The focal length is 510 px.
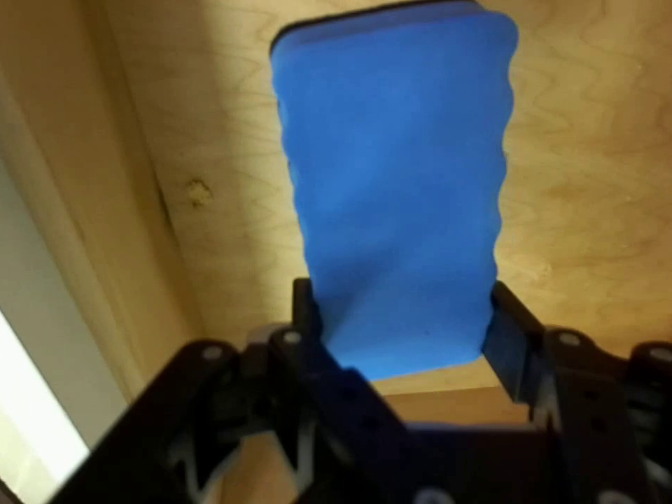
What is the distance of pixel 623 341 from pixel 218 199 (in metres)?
0.290

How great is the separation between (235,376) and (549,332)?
7.9 centimetres

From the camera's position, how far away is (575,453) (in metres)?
0.081

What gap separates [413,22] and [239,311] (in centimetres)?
23.0

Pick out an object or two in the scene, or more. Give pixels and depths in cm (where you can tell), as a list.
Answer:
- open drawer [607, 161]: 27.9 cm
- drawer side wall [89, 183]
- blue sponge [397, 174]: 13.3 cm

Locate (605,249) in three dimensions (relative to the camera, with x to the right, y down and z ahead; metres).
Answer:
(0.159, -0.001, 0.315)

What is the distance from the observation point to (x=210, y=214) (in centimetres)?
27.2

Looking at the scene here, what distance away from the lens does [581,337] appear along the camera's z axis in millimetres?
128

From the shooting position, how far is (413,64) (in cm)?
12.0

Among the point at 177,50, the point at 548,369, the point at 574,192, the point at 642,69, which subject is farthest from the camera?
the point at 574,192

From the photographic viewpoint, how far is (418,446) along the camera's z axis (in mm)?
80

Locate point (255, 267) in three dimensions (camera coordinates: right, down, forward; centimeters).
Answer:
(-4.7, 0.9, 29.6)

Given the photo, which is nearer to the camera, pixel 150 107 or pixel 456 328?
pixel 456 328

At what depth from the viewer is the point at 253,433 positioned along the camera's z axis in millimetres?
119

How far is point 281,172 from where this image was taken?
0.858 ft

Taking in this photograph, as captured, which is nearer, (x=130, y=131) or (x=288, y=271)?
(x=130, y=131)

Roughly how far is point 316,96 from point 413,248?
50 millimetres

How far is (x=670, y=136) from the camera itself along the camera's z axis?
27.4cm
